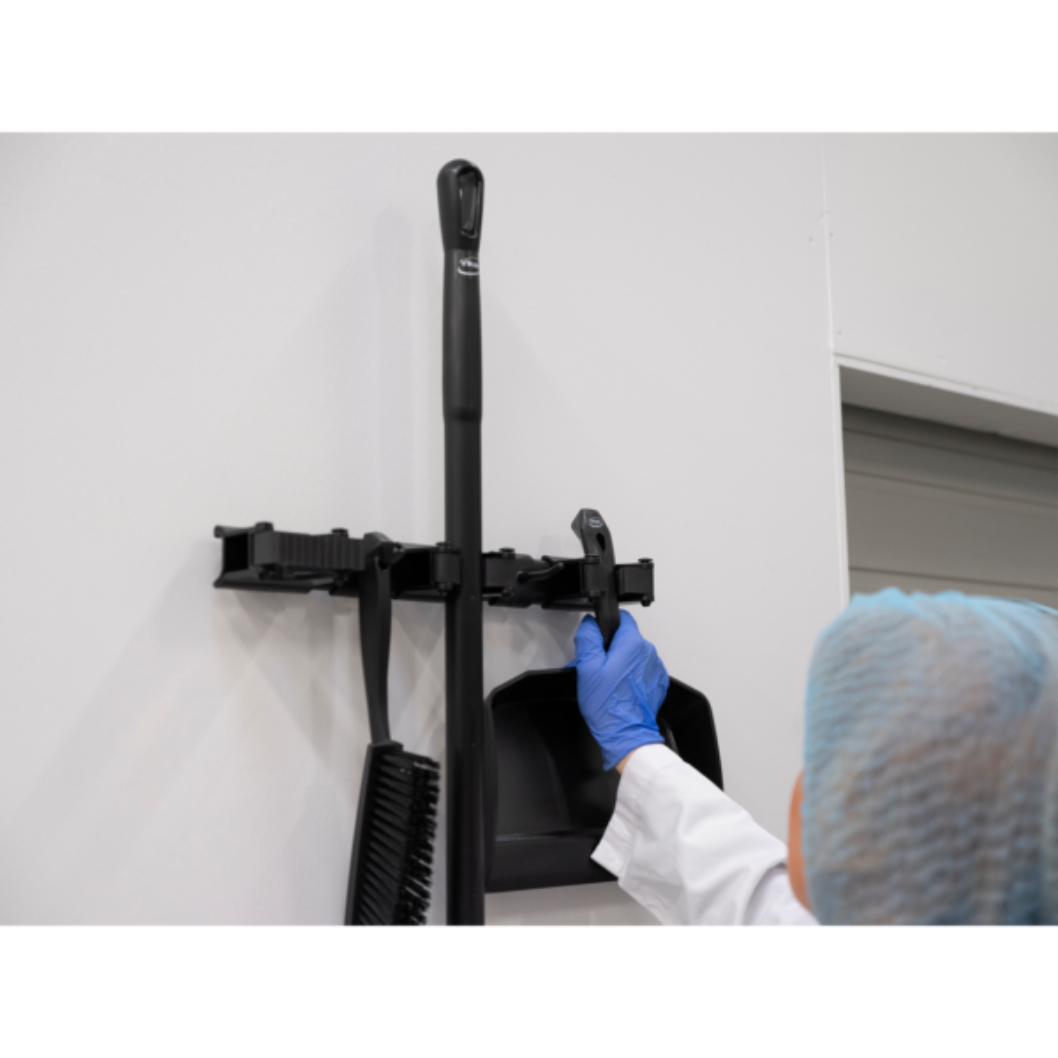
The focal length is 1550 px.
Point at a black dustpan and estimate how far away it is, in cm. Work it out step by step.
Pixel: (566, 759)
Edge pixels: (517, 889), (609, 533)
Apparent size = √((609 - 517)² + (889 - 533)²) = 368 px
True size ≈ 32.6 cm
Distance from the camera = focal length · true size / apparent size = 1550 · 32.6 / 368 = 137.3 cm
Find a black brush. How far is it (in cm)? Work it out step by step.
Pixel: (388, 780)
Edge pixels: (378, 533), (395, 928)
Apparent size = √((395 - 378)² + (928 - 533)²) = 395 px
True size ≈ 31.2 cm
Distance from the camera = focal length · true size / apparent size = 1550 · 31.2 / 395 = 122.4 cm
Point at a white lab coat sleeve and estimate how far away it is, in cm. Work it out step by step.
Pixel: (695, 850)
Edge pixels: (619, 790), (812, 926)
Apparent size = √((812 - 619)² + (926 - 790)²) = 236 px
True size ≈ 20.1 cm
Distance from the camera = focal length · true size / apparent size = 1550 · 20.1 / 236 = 132.0 cm
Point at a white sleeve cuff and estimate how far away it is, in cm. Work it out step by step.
Pixel: (632, 804)
Edge pixels: (605, 868), (656, 746)
Apparent size = √((656 - 605)² + (868 - 746)²) = 132 px
True size ≈ 11.6 cm
Distance from the camera = focal length · true size / apparent size = 1550 · 11.6 / 132 = 136.2 cm
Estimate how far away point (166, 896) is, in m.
1.19
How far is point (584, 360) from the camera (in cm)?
147.2
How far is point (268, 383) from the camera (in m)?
1.28
